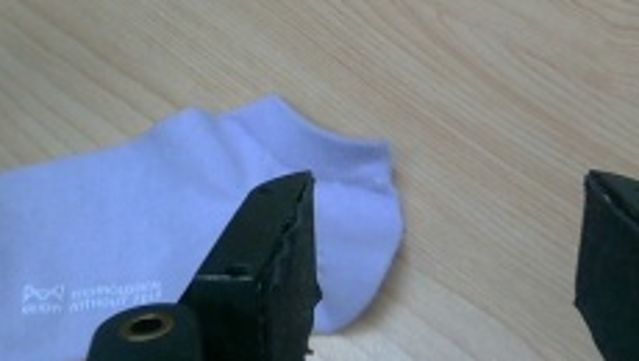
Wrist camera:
**Question:** Distance of the spot at pixel (x=568, y=212) relative to the spot at pixel (x=604, y=140)? Measure in millimeters. Just the number.
**Answer:** 34

**Question:** Checking: how far is the spot at pixel (x=362, y=62) from my camera right now? Measure in millimeters. Just the number.
**Answer:** 243

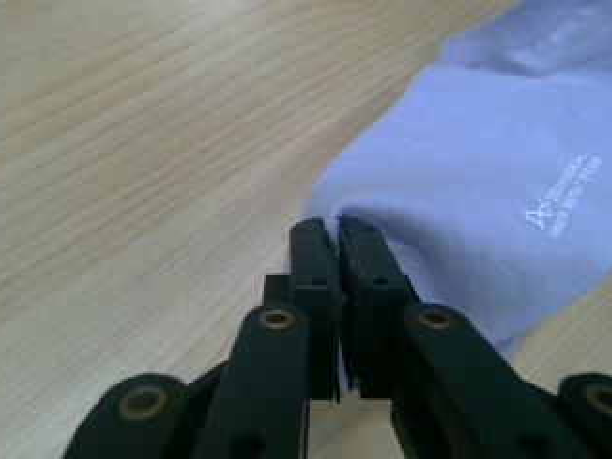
**Question:** Distance of the spot at pixel (x=117, y=48) relative to the spot at pixel (x=595, y=23)? Measure in millimeters. Just the number.
**Answer:** 183

**Question:** Checking: how far is the spot at pixel (x=117, y=48) from my camera right now? Measure in millimeters. Just the number.
**Answer:** 178

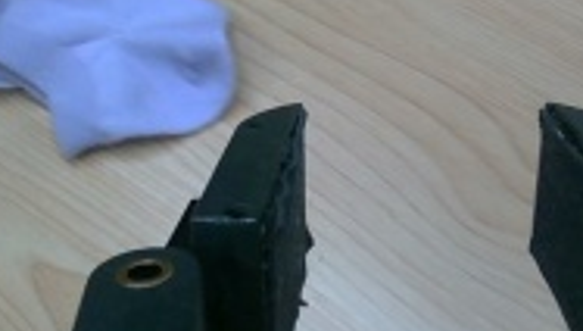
**Question:** Distance of the spot at pixel (x=441, y=138) relative to the spot at pixel (x=522, y=1)? Measure in millimeters. Just the number.
**Answer:** 73

**Question:** Checking: how far is the spot at pixel (x=441, y=138) from my camera right now? Measure in millimeters. Just the number.
**Answer:** 221

